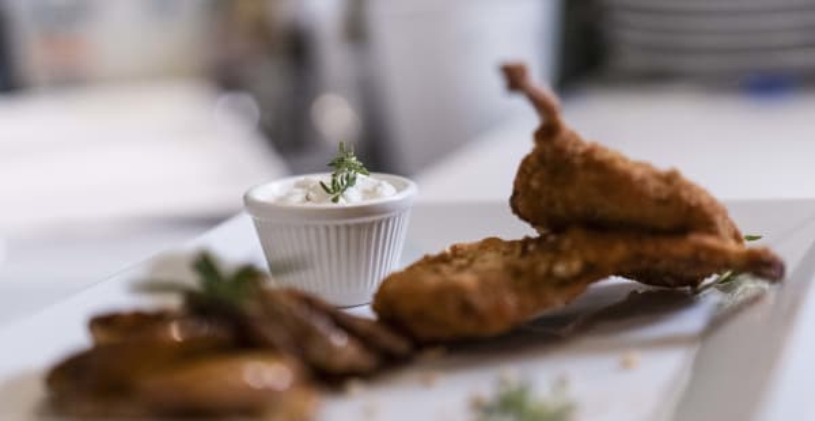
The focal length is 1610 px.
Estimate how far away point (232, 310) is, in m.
0.493
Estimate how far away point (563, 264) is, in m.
0.549
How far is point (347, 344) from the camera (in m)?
0.509
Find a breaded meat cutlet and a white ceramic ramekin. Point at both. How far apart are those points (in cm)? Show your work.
Breaded meat cutlet: at (545, 277), depth ≈ 54.9 cm
White ceramic ramekin: at (332, 239), depth ≈ 60.4 cm
Offset across the image ≈ 7.6 cm
Depth offset = 60.4 − 54.9 = 5.5 cm
Total distance = √(offset across the image² + depth offset²) = √(7.6² + 5.5²) = 9.4 cm
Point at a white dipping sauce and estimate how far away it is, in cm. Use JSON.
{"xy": [321, 197], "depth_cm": 61.3}
